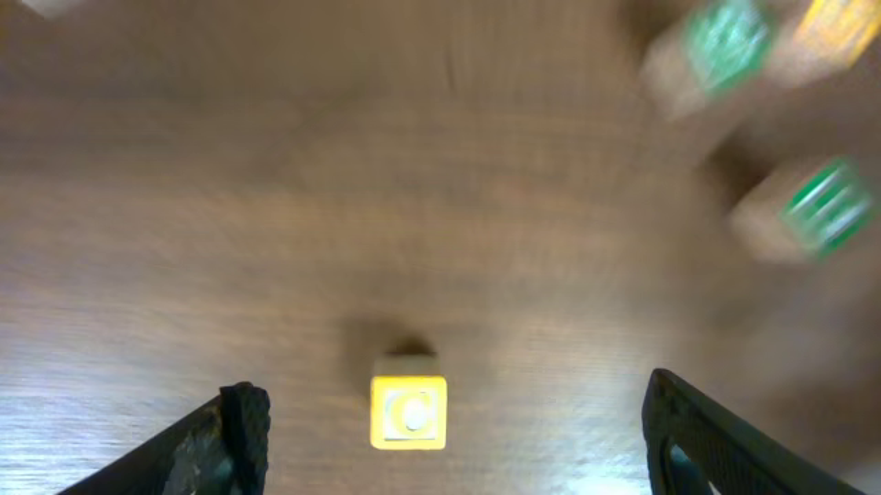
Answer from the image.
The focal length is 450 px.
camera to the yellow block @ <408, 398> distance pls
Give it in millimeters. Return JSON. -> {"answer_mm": 174}
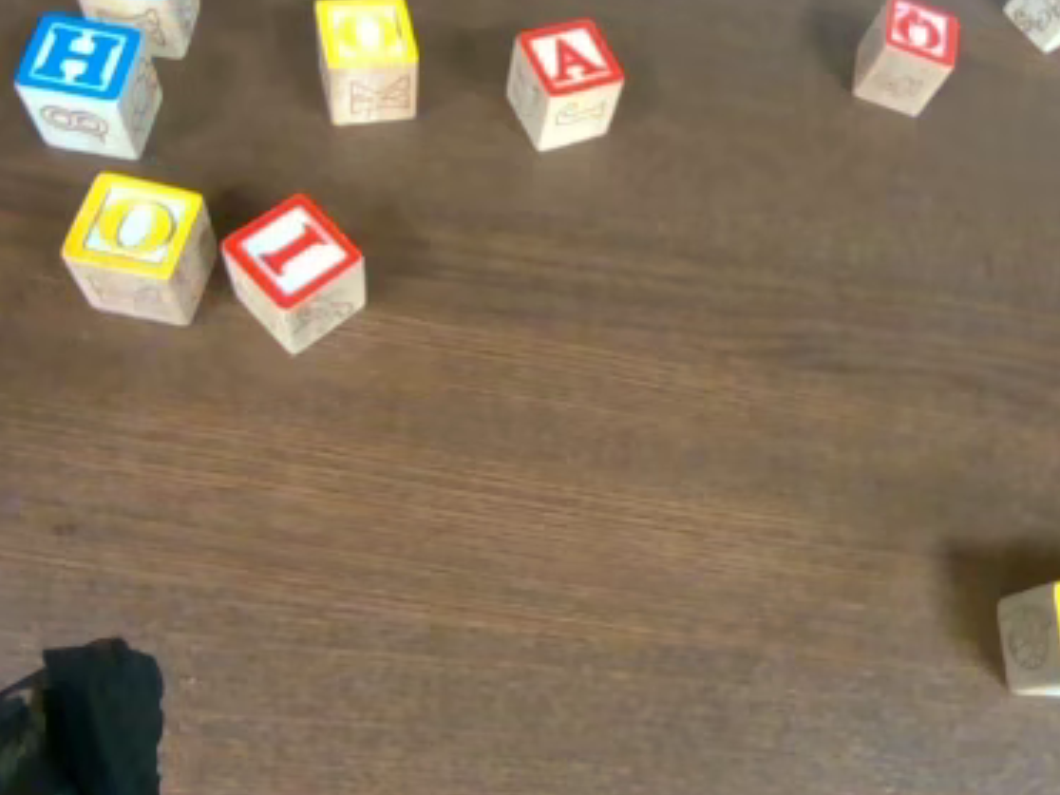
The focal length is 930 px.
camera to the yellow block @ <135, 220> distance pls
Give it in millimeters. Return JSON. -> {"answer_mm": 263}
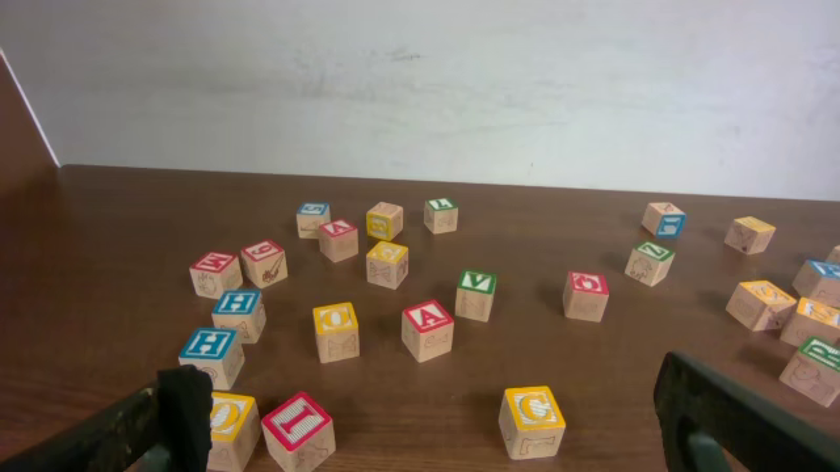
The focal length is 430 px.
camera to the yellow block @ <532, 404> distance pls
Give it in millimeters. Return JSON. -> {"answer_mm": 261}
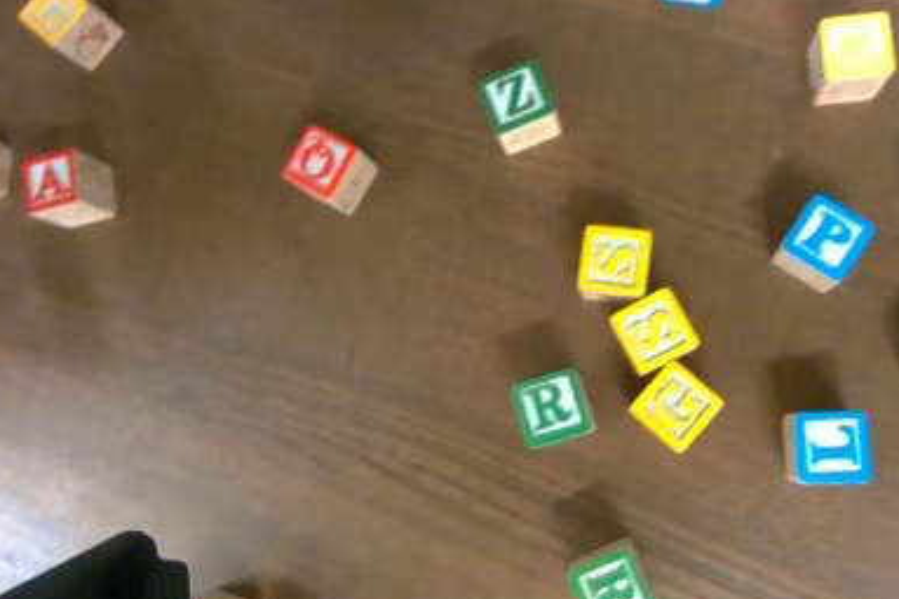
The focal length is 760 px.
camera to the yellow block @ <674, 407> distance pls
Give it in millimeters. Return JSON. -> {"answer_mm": 340}
